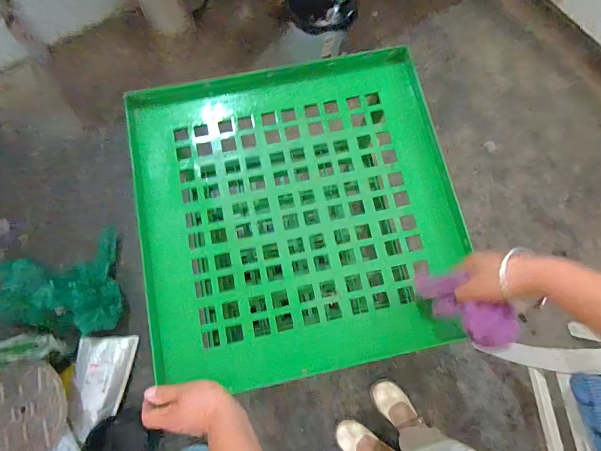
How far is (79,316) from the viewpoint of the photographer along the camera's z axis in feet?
3.48

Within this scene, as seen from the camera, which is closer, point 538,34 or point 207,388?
point 207,388

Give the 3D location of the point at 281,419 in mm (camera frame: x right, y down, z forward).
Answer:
(-61, 629, 1079)

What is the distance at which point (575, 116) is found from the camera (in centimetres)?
128.7

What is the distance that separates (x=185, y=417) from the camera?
421 millimetres

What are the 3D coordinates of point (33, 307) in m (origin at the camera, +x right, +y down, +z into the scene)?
(-0.786, 0.240, 0.980)

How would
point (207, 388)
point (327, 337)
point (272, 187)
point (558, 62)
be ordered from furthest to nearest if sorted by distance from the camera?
point (558, 62), point (272, 187), point (327, 337), point (207, 388)

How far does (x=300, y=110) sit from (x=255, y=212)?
19.7cm

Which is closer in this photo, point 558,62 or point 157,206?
point 157,206

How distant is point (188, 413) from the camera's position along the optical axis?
0.42 metres

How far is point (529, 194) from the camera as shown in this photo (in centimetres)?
126.8

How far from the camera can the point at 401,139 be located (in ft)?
1.87

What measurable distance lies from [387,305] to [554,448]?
2.276 feet

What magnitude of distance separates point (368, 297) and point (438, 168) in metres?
0.24

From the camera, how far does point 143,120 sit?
56.3 centimetres

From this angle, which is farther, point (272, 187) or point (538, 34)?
point (538, 34)

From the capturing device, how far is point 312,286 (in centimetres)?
51.9

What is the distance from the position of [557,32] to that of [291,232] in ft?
5.31

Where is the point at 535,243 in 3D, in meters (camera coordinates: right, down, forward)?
(0.864, 0.067, 1.228)

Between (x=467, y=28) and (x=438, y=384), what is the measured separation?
1.50 meters

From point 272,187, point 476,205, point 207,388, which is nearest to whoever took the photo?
point 207,388

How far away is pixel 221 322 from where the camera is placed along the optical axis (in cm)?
50.2

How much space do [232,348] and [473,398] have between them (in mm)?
980
